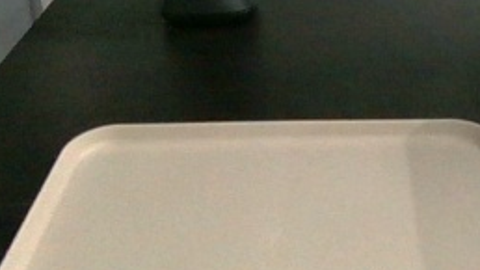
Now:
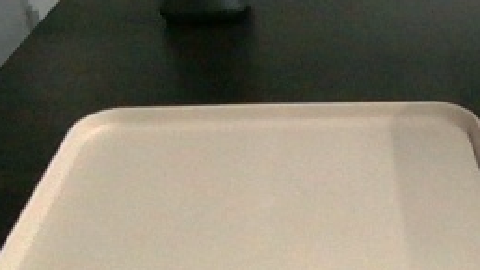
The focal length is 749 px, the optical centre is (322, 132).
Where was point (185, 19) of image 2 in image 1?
[187, 21]
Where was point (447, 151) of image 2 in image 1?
[468, 176]
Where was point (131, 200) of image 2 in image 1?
[128, 231]
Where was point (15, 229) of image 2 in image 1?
[2, 268]
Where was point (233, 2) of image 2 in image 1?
[238, 3]
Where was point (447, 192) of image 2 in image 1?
[469, 225]
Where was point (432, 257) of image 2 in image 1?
out of view
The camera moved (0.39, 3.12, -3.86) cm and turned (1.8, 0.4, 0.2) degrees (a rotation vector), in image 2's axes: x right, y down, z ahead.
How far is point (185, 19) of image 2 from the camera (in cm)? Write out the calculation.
Match in image 1: (187, 21)
Lens distortion: small
With the camera's turn undone = (187, 21) rotated by (-1.8, -0.4, -0.2) degrees = (182, 45)
Parallax in y = 45 − 19 = 26 px
Pixels from centre = 45 − 132 = -87 px
Depth = (focal length × move down − pixels from centre × move ahead) ÷ parallax = (749 × 3.12 − (-87) × (-3.86)) ÷ 26 = (2336.88 − 335.82) ÷ 26 = 2001.06 ÷ 26 = 77.0 cm
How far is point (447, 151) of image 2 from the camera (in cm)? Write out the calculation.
Match in image 1: (468, 176)
Lens distortion: small
With the camera's turn undone = (468, 176) rotated by (-1.8, -0.4, -0.2) degrees = (463, 199)
Parallax in y = 199 − 151 = 48 px
Pixels from centre = 199 − 132 = 67 px
Depth = (focal length × move down − pixels from centre × move ahead) ÷ parallax = (749 × 3.12 − 67 × (-3.86)) ÷ 48 = (2336.88 − (-258.62)) ÷ 48 = 2595.5 ÷ 48 = 54.1 cm
